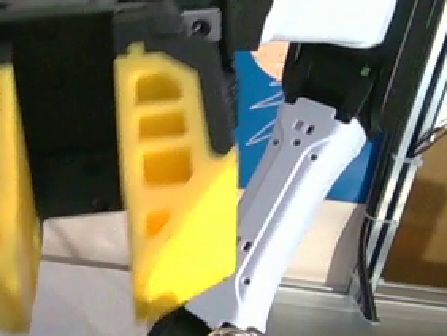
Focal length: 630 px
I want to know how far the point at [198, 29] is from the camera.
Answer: about 18.7 cm
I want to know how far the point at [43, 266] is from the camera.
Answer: about 76.7 cm
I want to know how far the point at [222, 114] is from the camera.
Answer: about 14.3 cm
